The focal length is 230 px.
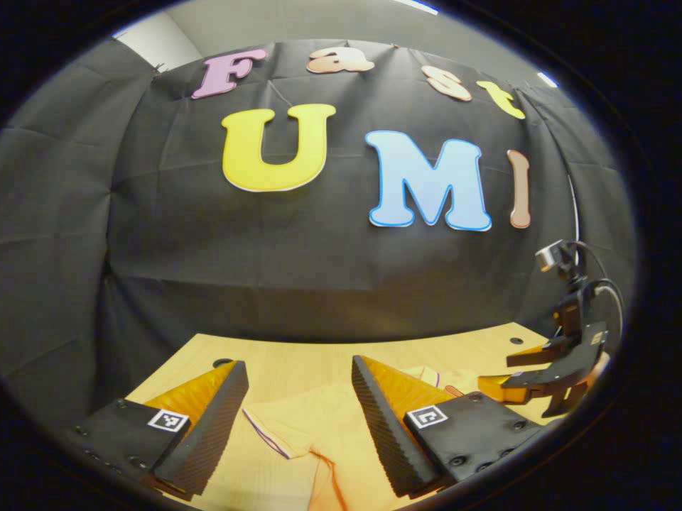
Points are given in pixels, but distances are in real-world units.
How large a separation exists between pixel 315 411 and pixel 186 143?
35.25 inches

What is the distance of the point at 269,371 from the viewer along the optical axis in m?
0.43

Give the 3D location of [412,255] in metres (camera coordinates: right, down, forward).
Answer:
(0.201, 0.000, 0.614)

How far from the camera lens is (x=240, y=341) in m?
0.54

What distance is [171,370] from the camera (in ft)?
1.09

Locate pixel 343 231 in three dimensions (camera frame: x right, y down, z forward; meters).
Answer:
(0.008, -0.073, 0.598)

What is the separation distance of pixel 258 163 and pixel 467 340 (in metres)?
0.88

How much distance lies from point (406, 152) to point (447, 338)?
646 mm

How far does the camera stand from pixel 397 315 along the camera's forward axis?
63.3cm

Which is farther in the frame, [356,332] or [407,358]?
[356,332]

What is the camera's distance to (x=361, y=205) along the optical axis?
601 millimetres

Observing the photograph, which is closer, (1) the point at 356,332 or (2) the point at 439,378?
(2) the point at 439,378

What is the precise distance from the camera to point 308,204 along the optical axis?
0.58m

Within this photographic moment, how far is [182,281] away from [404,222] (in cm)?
66.9

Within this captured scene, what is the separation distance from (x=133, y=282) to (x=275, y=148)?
2.263 ft

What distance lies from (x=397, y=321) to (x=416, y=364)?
17.0cm

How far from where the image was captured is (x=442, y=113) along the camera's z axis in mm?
598

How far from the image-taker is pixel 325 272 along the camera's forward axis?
0.60 meters

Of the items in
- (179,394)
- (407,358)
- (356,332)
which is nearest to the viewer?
(179,394)

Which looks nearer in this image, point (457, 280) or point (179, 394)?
point (179, 394)

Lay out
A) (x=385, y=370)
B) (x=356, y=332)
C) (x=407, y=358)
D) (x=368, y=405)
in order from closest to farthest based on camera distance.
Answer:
(x=368, y=405)
(x=385, y=370)
(x=407, y=358)
(x=356, y=332)

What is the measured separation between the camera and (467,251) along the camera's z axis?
25.13 inches

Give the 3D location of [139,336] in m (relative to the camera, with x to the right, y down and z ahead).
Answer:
(-0.728, 0.346, 0.540)
